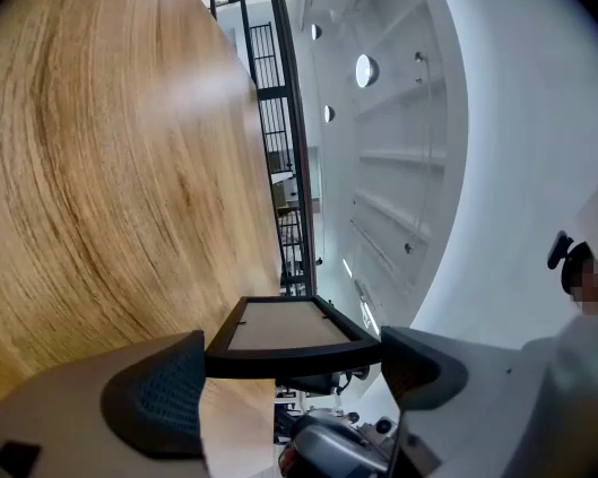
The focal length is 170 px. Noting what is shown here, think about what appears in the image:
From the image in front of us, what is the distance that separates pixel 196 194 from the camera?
189 mm

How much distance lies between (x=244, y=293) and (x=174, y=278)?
250mm

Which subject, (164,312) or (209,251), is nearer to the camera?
(164,312)

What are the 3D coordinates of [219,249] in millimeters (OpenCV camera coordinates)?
(-127, 15, 256)

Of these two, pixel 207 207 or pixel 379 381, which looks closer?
pixel 207 207

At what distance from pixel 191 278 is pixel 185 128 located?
17.5 centimetres

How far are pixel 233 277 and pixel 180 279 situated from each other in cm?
16.4

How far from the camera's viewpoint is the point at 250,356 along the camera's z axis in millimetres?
85

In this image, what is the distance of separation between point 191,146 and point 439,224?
1761 millimetres

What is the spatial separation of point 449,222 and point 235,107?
1624 mm

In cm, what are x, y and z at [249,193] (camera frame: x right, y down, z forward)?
(-13.1, -12.2, 43.7)

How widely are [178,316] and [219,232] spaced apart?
0.149 m

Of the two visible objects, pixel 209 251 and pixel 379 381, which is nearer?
pixel 209 251

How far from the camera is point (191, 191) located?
17.9 cm

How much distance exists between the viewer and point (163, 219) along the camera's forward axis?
0.131 meters

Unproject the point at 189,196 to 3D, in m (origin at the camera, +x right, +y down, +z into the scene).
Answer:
(-0.126, -0.051, 0.174)

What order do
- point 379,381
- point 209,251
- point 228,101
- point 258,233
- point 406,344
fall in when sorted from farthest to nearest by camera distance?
point 379,381
point 258,233
point 228,101
point 209,251
point 406,344

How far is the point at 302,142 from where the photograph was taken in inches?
34.92

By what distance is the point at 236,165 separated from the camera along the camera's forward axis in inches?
13.26

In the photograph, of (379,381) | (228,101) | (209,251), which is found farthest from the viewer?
(379,381)

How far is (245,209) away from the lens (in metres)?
0.407

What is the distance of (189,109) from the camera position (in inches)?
6.03

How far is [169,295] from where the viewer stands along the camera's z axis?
0.434 feet
